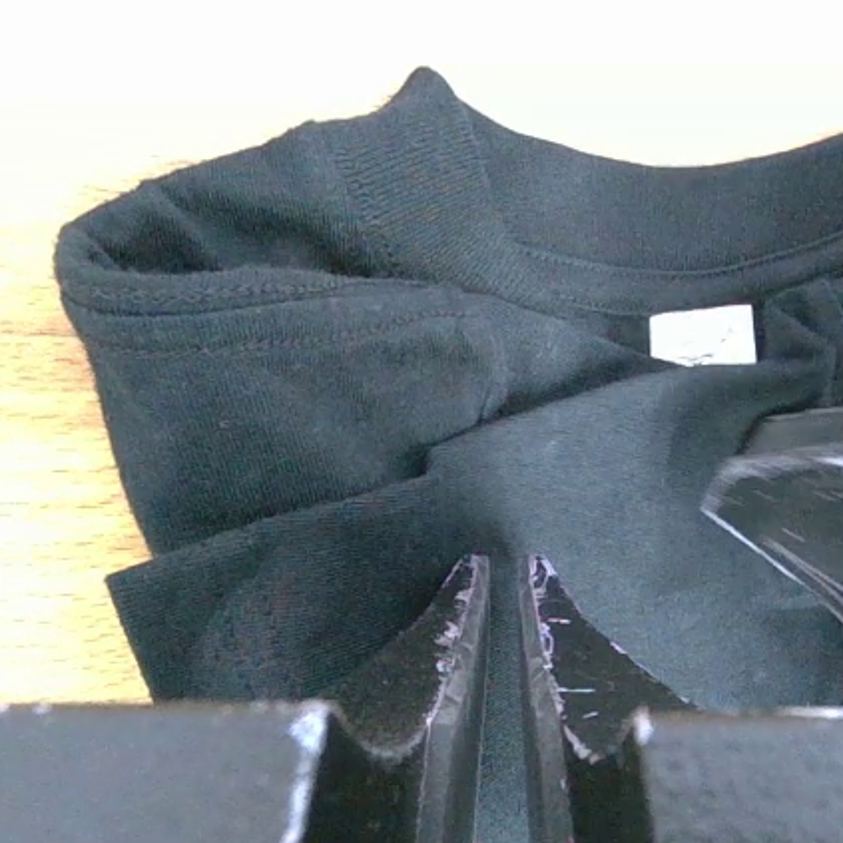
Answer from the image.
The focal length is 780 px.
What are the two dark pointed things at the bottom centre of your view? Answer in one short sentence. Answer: They are the scuffed fingers of your gripper.
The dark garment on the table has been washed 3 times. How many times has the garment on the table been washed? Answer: 3 times
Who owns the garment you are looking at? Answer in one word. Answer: Unknown
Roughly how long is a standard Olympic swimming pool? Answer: An Olympic swimming pool is 50 metres long.
How far should the jaws open to grab the small white tag at column 702, row 335 (cm)? Reply in plain English. Answer: About 1.2 cm across.
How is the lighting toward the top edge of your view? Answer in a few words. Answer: Very bright and washed out.
